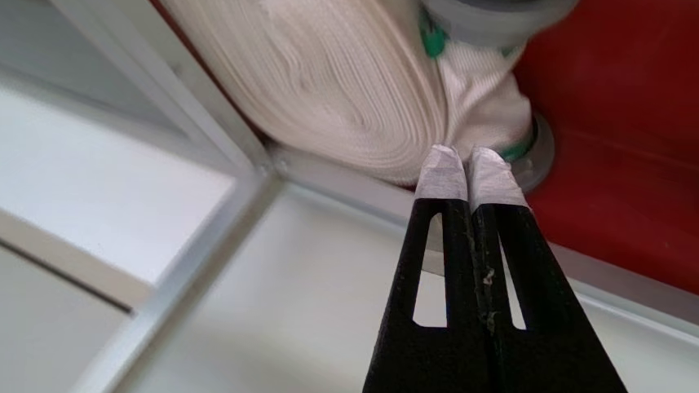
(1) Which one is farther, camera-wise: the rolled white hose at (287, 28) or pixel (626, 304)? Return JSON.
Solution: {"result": "pixel (626, 304)"}
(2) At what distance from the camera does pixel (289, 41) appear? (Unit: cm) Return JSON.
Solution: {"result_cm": 35.0}
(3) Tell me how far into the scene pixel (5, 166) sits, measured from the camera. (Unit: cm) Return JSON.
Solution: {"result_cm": 73.7}
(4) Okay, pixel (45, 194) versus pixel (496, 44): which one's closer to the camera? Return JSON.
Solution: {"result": "pixel (496, 44)"}
